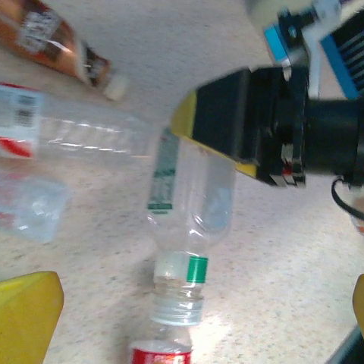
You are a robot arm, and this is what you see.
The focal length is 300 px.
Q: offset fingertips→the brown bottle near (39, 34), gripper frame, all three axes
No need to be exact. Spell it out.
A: left: sixteen centimetres, up: seven centimetres, forward: twenty-four centimetres
